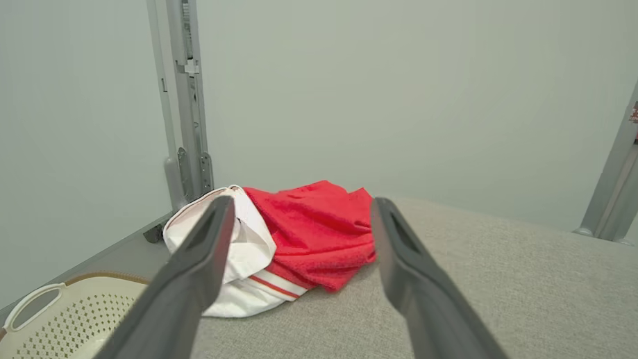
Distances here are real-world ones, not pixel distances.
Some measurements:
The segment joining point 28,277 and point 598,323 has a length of 0.938 metres.
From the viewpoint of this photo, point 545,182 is 0.721 metres away.
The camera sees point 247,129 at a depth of 0.949 metres.
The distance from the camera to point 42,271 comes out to 0.683 metres.
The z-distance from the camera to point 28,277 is 0.656 metres.
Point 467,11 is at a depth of 0.669 metres.
